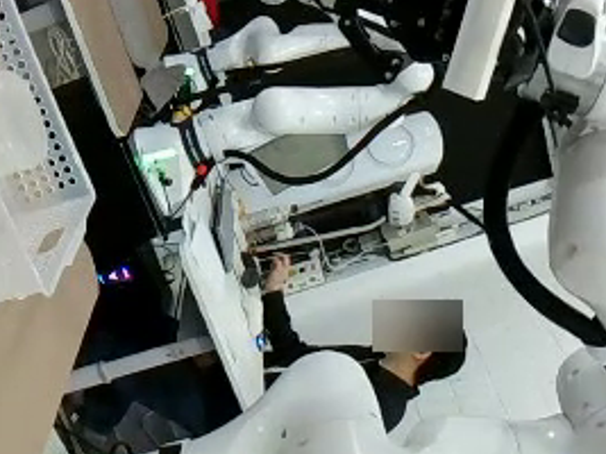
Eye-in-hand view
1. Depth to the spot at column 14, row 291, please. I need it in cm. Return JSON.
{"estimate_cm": 56.3}
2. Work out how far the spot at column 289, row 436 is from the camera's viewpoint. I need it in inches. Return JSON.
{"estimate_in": 31.8}
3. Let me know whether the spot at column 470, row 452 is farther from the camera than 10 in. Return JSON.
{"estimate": true}
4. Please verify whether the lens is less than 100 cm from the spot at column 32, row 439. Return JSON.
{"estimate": true}
